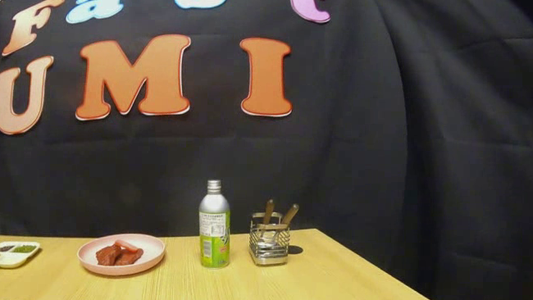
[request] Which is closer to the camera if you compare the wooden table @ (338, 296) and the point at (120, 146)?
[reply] the wooden table @ (338, 296)
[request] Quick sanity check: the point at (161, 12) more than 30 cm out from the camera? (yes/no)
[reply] yes
